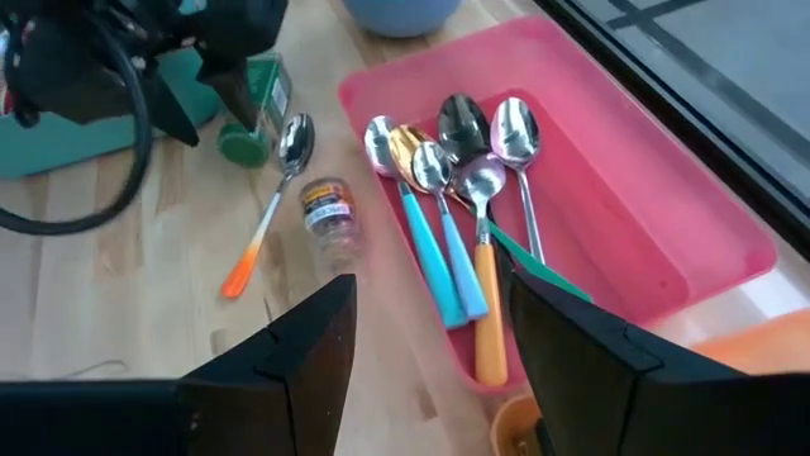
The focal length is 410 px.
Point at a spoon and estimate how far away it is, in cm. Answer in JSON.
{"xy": [296, 145], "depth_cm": 35.7}
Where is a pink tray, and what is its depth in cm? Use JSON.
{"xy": [653, 240], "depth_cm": 29.8}
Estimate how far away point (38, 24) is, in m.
0.22
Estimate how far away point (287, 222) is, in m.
0.34
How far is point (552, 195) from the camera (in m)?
0.33
